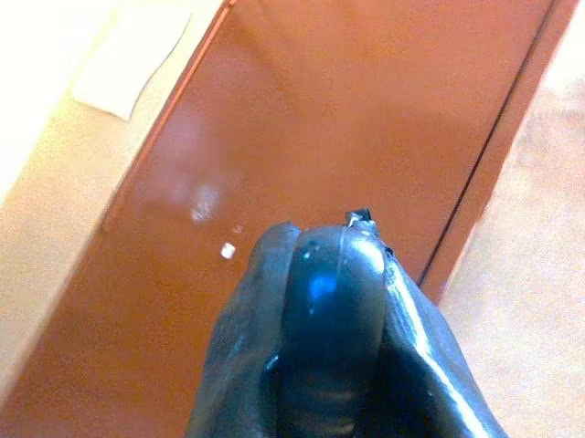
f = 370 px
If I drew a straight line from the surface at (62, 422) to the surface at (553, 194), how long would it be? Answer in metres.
1.106 meters
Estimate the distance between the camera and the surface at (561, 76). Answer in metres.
0.648 meters
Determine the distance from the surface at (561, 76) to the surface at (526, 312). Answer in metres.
0.412 meters
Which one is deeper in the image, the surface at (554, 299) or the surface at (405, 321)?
The surface at (554, 299)
